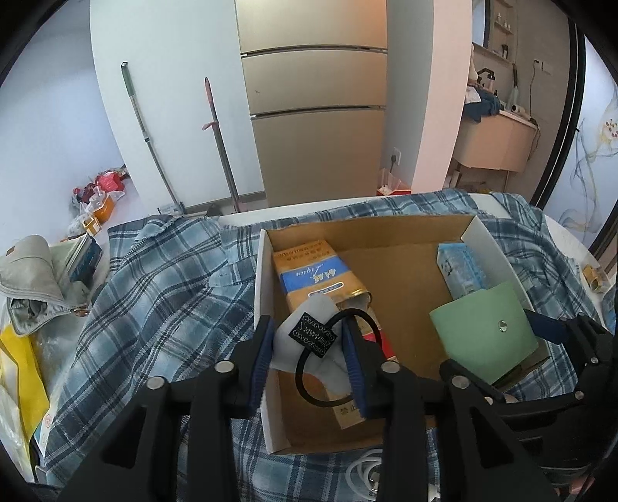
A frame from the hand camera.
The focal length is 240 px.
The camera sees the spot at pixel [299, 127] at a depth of 79.1 cm.
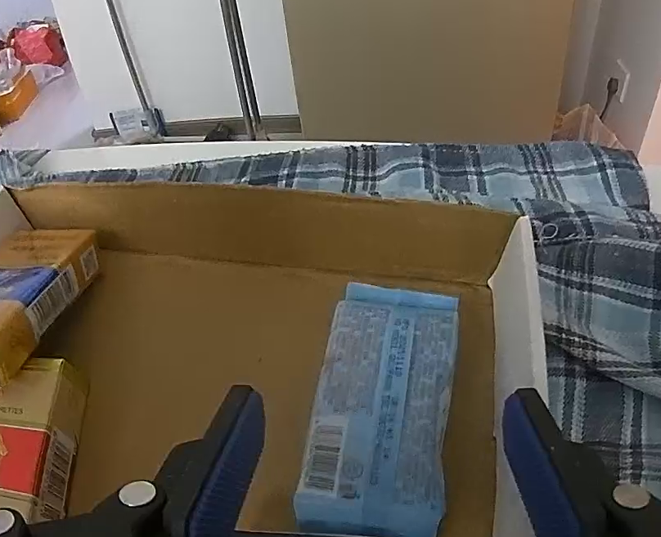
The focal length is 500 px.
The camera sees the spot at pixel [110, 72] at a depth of 152.7 cm.
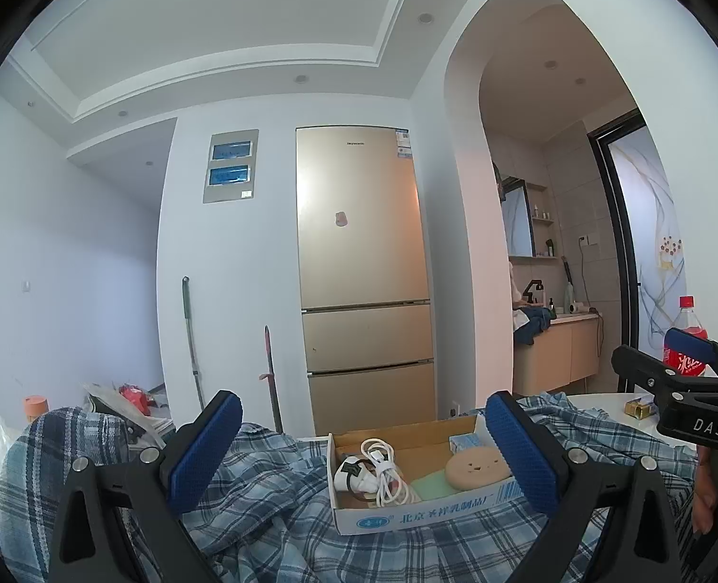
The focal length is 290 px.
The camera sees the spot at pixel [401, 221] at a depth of 119.8 cm.
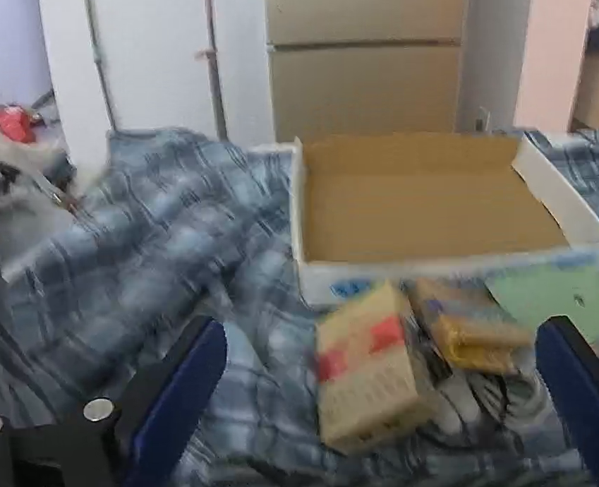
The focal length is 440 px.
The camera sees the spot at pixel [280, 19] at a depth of 98.1 cm.
